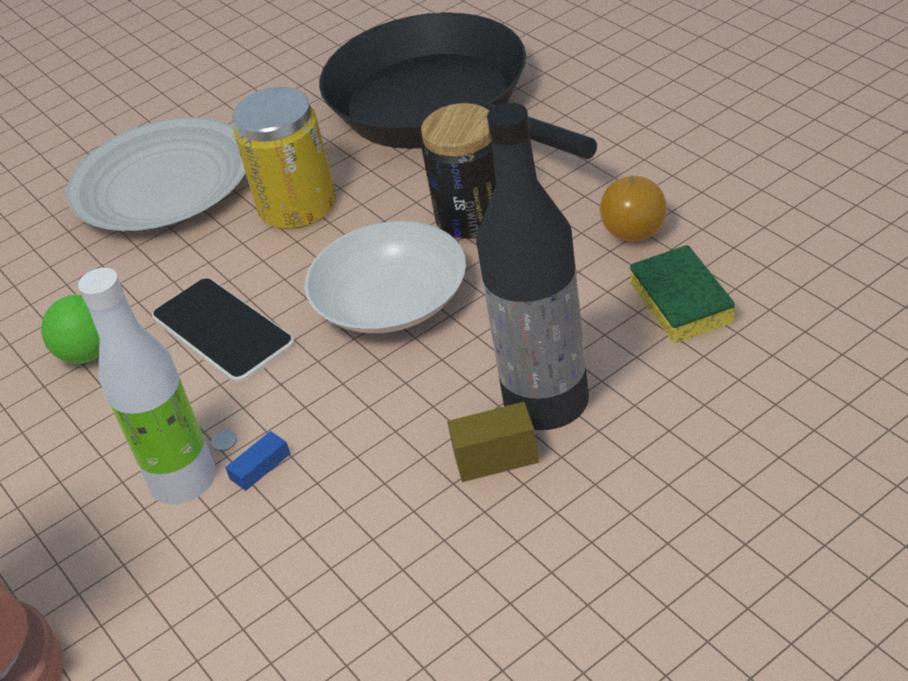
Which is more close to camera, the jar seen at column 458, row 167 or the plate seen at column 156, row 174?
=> the jar
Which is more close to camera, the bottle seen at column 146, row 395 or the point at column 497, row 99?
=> the bottle seen at column 146, row 395
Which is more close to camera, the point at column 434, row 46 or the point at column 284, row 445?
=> the point at column 284, row 445
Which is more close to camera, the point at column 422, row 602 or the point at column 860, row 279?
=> the point at column 422, row 602
